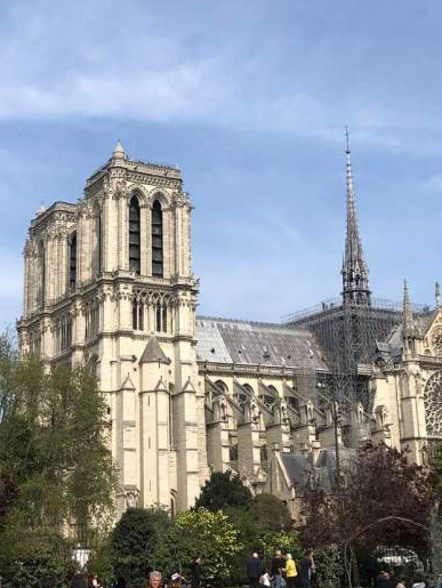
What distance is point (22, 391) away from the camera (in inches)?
2157

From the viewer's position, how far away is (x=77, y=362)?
237 feet

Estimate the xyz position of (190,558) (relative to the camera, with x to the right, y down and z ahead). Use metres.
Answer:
(-1.46, 12.54, 48.78)

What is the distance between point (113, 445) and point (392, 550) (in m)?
32.5

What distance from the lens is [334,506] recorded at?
45.4 m

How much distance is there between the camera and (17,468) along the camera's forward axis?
52.2 m

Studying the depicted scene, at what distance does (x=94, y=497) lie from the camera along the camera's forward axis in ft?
183

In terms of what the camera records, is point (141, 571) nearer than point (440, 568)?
No

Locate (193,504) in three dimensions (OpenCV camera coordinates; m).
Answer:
(-1.87, 14.34, 70.26)

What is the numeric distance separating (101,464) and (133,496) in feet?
42.3

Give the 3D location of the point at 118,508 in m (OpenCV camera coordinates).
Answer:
(-6.78, 14.16, 67.98)

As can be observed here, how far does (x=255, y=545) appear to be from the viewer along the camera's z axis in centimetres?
5352

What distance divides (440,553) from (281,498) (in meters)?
44.0

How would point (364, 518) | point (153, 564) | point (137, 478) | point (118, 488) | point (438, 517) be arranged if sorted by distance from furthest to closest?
1. point (137, 478)
2. point (118, 488)
3. point (153, 564)
4. point (364, 518)
5. point (438, 517)

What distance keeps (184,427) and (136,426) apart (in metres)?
3.66

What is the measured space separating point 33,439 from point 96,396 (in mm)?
5580

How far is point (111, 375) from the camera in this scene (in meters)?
73.3

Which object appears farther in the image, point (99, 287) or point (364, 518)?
point (99, 287)

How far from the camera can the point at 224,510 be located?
60808 mm

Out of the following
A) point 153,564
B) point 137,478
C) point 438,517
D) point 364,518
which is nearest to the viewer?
point 438,517

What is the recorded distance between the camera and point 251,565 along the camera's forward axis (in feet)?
116

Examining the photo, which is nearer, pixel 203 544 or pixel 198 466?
pixel 203 544

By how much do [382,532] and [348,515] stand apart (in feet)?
6.90
